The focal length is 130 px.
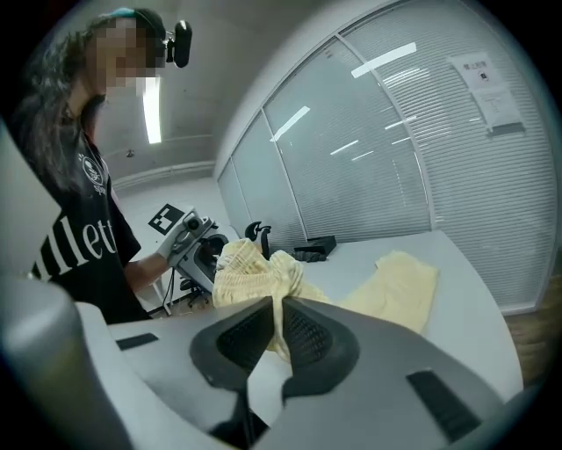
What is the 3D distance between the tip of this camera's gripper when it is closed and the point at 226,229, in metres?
0.14

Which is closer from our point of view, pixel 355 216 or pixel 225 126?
pixel 355 216

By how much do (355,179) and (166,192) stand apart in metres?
3.47

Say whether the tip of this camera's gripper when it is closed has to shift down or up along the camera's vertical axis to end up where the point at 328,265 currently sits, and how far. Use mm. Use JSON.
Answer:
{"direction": "down", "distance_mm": 154}

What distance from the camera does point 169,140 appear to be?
73.80 inches

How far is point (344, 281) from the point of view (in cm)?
49.9

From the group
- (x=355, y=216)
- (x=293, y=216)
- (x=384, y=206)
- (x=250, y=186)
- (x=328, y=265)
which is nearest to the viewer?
(x=328, y=265)

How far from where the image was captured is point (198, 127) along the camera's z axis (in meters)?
2.23

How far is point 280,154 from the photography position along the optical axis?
1.28m

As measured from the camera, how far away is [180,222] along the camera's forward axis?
179mm

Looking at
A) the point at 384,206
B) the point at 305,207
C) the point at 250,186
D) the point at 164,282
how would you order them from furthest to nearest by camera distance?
the point at 164,282, the point at 250,186, the point at 305,207, the point at 384,206

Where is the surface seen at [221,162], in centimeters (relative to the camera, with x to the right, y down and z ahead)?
(-119.2, -132.0, 239.0)

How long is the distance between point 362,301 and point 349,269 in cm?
23.8

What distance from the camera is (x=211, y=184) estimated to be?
113.04 inches

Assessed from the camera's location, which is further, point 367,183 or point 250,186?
point 250,186

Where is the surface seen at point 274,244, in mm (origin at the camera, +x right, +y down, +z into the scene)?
(-93, 243, 1870)

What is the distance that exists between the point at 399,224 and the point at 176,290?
373.7cm

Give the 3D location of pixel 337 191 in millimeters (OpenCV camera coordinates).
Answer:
(450, -290, 987)

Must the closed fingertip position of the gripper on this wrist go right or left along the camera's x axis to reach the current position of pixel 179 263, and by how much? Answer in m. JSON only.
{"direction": "left", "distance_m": 0.148}

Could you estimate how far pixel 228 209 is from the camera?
2796 millimetres

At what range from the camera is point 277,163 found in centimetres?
136.2

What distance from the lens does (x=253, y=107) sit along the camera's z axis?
4.293 feet

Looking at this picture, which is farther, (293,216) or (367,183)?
(293,216)

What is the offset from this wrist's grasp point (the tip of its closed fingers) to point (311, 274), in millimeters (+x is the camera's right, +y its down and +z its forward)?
(165, 191, 554)

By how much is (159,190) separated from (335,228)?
3513 millimetres

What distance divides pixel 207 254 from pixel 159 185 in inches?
138.45

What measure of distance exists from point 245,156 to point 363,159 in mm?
1570
